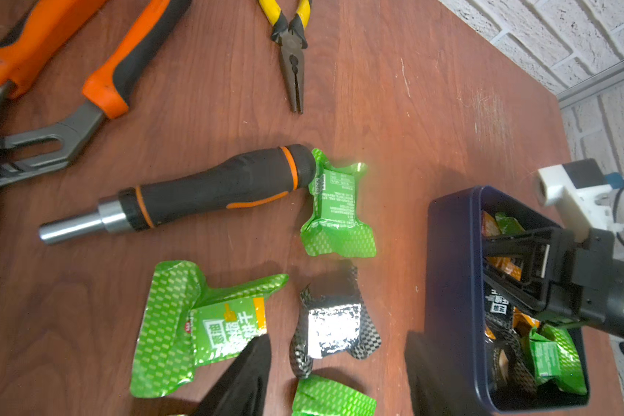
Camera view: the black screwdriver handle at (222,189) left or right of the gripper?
Aligning the TCP with the black screwdriver handle at (222,189) requires a shift to the left.
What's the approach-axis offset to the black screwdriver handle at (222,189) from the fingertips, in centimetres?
Measured along the approach axis, the fingertips are short of the black screwdriver handle at (222,189) by 7.9 centimetres.
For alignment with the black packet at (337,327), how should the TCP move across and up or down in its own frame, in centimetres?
Aligning the claw with the black packet at (337,327) in the end effector's frame takes 0.2 centimetres left and 6.8 centimetres down.
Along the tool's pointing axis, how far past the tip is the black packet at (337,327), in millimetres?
Counting only the direction the gripper points, the black packet at (337,327) is ahead of the jaw tips by 59 millimetres.
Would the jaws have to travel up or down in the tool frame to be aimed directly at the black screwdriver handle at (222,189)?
In the gripper's frame, the vertical direction toward the black screwdriver handle at (222,189) is up.
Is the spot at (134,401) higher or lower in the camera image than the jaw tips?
In the camera image, the spot at (134,401) appears lower than the jaw tips.
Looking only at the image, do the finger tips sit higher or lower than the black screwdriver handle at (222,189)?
In the image, the finger tips appear lower than the black screwdriver handle at (222,189).
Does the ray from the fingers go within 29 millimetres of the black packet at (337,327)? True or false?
false
